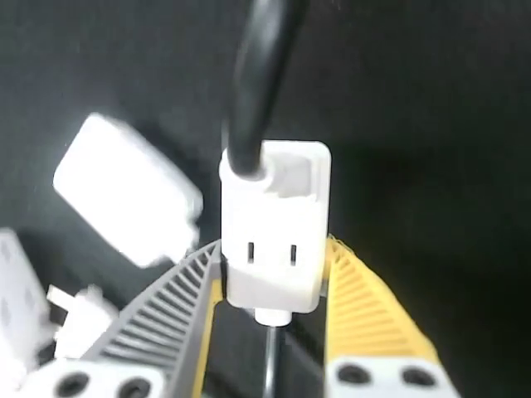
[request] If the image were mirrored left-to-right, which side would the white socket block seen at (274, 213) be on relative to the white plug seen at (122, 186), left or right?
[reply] left
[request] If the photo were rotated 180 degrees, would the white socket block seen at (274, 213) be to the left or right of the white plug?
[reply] left
